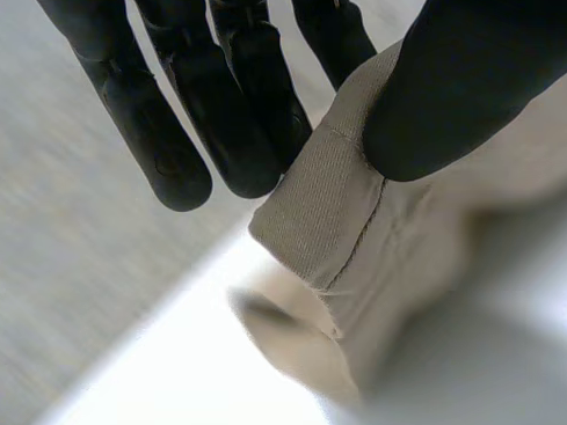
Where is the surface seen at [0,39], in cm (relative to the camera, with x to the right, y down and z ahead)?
(-32.9, -20.1, 53.5)

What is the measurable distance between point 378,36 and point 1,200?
1.792 feet

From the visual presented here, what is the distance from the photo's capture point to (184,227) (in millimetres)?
618

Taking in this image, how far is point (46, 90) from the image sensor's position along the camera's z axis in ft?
1.817

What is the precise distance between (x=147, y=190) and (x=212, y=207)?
0.286ft

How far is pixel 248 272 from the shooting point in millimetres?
454

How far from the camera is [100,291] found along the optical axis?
0.600 m

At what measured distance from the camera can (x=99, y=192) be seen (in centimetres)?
58.4

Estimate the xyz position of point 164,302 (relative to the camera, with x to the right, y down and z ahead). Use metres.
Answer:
(-0.158, 0.120, 0.615)

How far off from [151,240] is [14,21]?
304 mm

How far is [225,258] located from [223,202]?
0.098 meters

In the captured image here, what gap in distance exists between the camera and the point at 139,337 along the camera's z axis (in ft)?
1.851

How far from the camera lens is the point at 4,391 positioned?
0.585 metres

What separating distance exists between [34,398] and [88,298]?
14.4 centimetres

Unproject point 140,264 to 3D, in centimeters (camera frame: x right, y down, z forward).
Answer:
(-18.7, 6.9, 60.9)

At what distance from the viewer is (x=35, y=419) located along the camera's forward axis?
1.961ft

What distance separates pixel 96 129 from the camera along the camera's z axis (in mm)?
574

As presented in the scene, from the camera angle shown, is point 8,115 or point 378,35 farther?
point 378,35

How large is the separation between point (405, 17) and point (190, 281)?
493mm
